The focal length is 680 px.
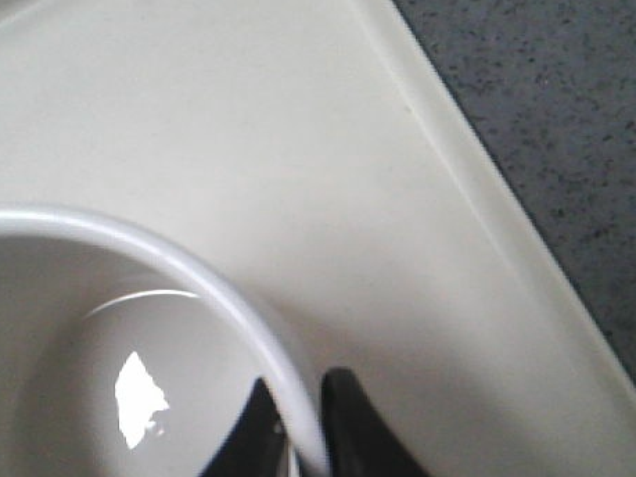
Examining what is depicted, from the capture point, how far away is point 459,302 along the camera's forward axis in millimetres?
203

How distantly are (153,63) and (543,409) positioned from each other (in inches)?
6.37

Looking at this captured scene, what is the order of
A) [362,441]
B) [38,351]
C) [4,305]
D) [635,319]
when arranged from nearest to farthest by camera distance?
1. [362,441]
2. [4,305]
3. [38,351]
4. [635,319]

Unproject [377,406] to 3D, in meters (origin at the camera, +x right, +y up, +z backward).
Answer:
(0.017, -0.049, -0.200)

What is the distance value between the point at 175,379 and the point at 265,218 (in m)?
0.06

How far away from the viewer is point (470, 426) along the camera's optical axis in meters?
0.20

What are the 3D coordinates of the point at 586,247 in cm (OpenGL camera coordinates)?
(7.9, -0.3, -20.5)

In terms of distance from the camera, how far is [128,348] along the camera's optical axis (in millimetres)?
186

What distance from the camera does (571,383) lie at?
19.5 centimetres

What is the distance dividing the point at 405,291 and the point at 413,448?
0.147 ft

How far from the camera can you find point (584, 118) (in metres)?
0.21

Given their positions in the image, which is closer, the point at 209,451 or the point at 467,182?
the point at 209,451

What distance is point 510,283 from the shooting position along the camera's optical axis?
0.20 m

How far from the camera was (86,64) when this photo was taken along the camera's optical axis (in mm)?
227

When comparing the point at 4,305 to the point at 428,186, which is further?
the point at 428,186

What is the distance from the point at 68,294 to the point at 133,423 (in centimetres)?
4.1

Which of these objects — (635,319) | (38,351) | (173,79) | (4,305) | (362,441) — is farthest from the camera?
(173,79)

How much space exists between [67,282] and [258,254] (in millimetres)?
66

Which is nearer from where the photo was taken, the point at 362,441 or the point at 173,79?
the point at 362,441

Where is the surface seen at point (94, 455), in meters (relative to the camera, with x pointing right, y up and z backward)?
(-0.059, -0.057, -0.180)

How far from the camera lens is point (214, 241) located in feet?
0.70

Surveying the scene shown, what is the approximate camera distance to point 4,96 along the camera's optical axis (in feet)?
0.75
